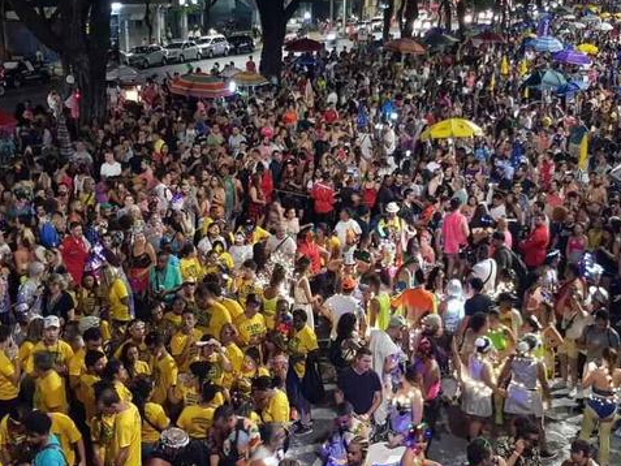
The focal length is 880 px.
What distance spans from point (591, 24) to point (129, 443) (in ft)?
184

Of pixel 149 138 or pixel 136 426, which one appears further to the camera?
pixel 149 138

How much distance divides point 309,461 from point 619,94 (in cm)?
2125

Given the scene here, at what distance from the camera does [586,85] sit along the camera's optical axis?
1109 inches

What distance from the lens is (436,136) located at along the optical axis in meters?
16.2

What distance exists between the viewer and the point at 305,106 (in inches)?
898

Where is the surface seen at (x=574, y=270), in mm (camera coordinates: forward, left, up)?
(9910, -3022, -423)

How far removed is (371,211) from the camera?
13.9 meters

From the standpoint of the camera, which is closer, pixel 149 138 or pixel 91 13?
pixel 149 138

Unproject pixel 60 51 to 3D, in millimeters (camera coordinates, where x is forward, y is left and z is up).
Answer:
(19150, 5225, 3811)

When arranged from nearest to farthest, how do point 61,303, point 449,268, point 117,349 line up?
point 117,349, point 61,303, point 449,268

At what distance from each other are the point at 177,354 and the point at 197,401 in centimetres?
94

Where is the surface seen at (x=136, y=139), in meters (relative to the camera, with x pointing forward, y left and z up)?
(17.24, 3.31, 1.77)

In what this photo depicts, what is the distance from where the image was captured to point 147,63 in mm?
41213

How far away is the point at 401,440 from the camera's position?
6.44 meters

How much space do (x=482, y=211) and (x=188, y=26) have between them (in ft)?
174

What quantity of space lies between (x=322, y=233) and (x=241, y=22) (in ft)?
196

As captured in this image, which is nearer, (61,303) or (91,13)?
(61,303)

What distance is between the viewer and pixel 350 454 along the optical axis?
5.96 meters

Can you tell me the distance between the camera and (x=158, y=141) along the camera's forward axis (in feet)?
53.9

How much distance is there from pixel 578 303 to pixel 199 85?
12418 mm

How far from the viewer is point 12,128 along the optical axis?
1777cm

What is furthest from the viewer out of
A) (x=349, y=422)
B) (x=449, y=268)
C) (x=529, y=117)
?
(x=529, y=117)
